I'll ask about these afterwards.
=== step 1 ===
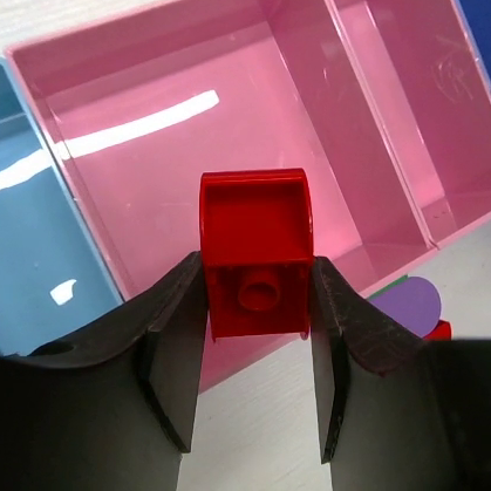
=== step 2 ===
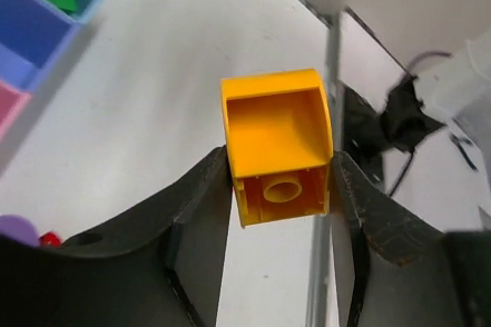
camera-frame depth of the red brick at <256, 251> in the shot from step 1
around 13.5 cm
